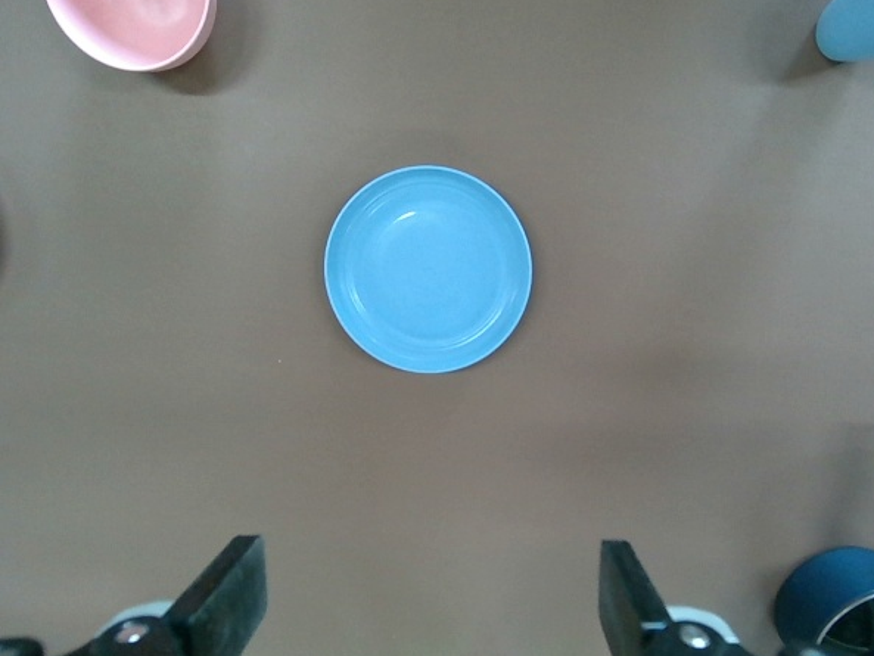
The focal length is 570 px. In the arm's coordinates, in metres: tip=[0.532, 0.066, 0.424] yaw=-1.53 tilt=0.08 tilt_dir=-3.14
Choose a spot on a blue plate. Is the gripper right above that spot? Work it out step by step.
Blue plate: pixel (428, 258)
Going straight down, the gripper lands at: (461, 323)
Error right in the image ≈ -0.032 m
Error up in the image ≈ 0.064 m
Image right, in the arm's axes = (cos(yaw), sin(yaw)) = (cos(-1.53), sin(-1.53)) = (0.041, -0.999)
Image up, in the arm's axes = (-sin(yaw), cos(yaw)) = (0.999, 0.041)
Move = error right × image right + error up × image up = -0.032 × (0.041, -0.999) + 0.064 × (0.999, 0.041) = (0.063, 0.035) m
Goal = tip + move = (0.532, 0.066) + (0.063, 0.035) = (0.595, 0.101) m
Distance to move = √(0.063² + 0.035²) = 0.072 m
Lined up (within 0.02 m)? 0.072 ≥ 0.02, so no
